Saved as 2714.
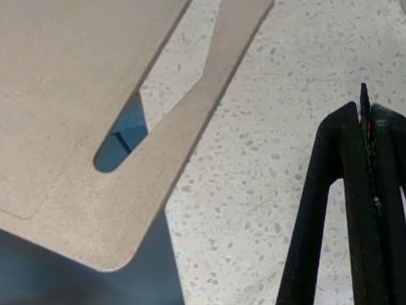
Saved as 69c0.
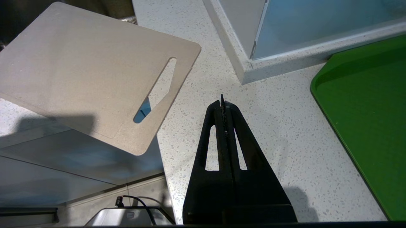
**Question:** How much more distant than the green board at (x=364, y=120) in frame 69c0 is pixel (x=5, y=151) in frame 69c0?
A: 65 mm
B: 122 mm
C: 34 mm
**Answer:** A

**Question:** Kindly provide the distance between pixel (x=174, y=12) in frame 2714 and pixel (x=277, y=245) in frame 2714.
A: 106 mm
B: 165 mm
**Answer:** B

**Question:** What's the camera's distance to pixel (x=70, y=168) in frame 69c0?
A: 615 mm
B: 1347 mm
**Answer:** A

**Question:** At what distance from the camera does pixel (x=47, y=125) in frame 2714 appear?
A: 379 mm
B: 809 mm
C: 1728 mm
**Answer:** A

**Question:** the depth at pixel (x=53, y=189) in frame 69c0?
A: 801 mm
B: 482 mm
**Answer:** A

